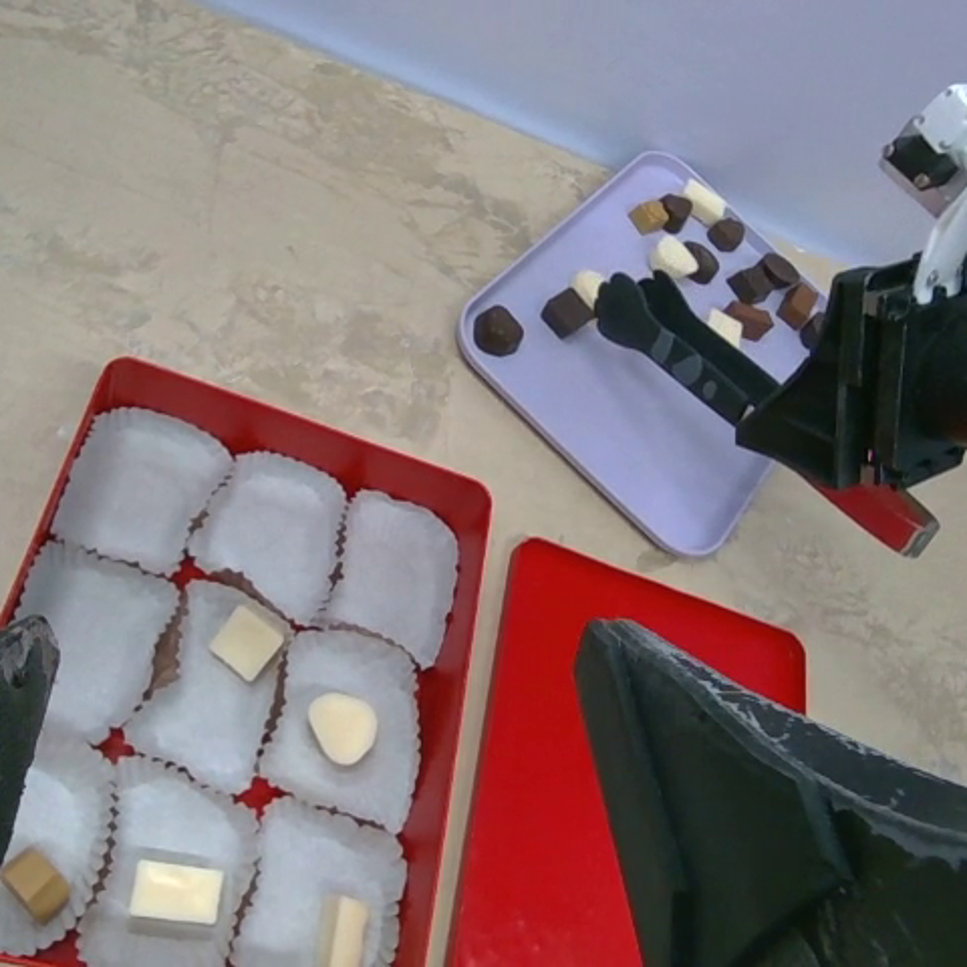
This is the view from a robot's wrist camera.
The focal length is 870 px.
### Were the red lid at (540, 901) dragged directly toward the gripper, would it drift left or right in this view?
Left.

### Compared with panning right, does panning the camera left carry less or more chance of the red box at (250, 424) blocking the middle of the view?
More.

